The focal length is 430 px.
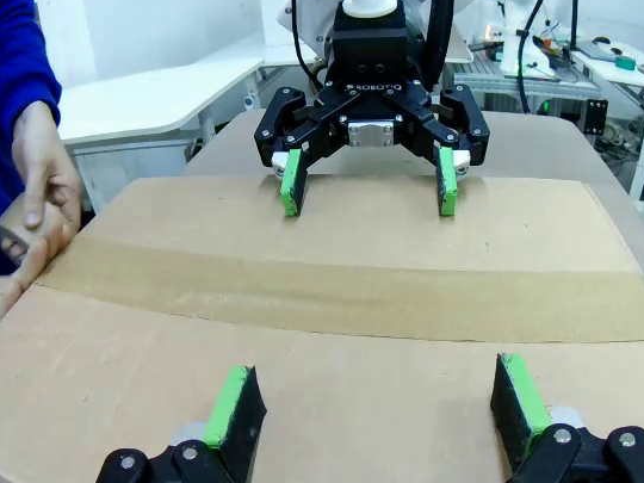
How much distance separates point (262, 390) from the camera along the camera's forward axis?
0.152 metres

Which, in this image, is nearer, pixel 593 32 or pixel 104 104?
pixel 104 104

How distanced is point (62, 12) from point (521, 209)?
1.822m

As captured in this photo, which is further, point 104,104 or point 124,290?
point 104,104

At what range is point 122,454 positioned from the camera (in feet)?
0.292

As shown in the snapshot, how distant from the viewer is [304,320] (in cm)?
18.2

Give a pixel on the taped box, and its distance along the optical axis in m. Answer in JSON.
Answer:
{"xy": [320, 344], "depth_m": 0.170}

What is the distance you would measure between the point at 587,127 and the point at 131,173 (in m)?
1.851

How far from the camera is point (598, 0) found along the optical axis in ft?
8.029

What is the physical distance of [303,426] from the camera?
0.451ft

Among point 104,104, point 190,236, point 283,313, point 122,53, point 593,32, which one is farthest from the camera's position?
point 593,32

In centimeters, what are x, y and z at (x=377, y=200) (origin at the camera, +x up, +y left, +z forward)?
(2.5, -3.4, 26.6)

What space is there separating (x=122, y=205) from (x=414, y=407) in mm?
242

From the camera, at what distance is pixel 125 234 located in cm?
25.5

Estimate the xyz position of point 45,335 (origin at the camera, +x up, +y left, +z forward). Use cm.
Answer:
(-4.7, 13.9, 18.3)

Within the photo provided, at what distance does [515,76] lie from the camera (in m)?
1.426

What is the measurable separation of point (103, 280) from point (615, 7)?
3726 mm

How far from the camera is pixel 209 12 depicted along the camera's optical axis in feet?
7.261
